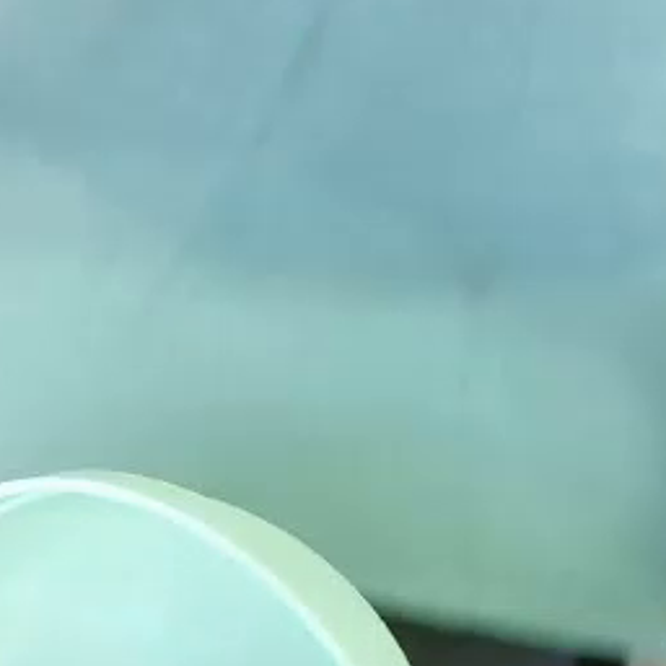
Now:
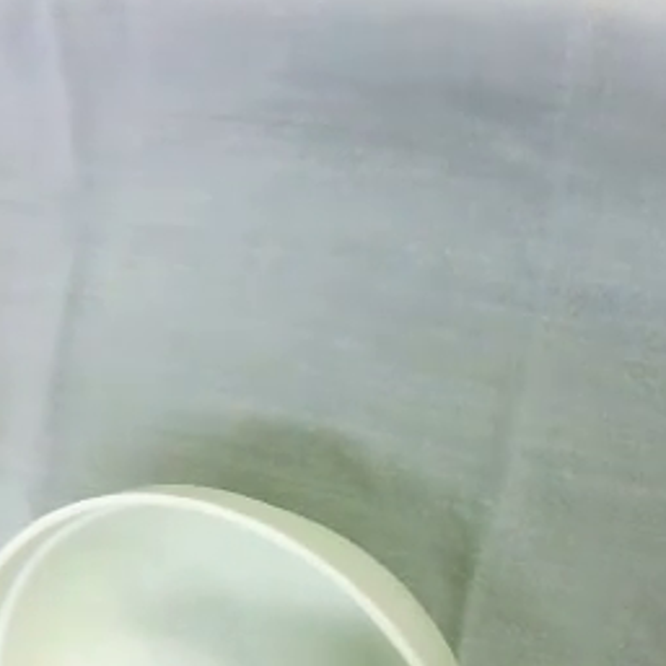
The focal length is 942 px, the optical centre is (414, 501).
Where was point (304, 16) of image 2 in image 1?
[398, 141]
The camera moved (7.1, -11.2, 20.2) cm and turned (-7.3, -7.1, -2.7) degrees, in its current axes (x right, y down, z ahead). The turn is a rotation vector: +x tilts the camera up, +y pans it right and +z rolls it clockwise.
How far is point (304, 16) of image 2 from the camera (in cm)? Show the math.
Match in image 1: (398, 141)
Lens distortion: too large to triangulate
Depth by eye ≈ 16.9 cm
